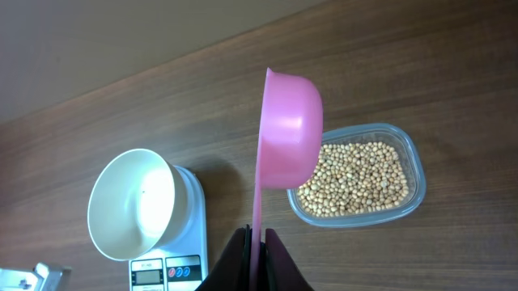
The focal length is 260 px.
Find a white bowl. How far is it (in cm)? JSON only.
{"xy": [137, 205], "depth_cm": 46.5}
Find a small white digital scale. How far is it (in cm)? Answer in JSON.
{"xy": [170, 269], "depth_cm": 42.8}
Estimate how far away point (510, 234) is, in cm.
30.7
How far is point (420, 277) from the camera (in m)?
0.325
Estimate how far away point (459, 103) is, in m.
0.368
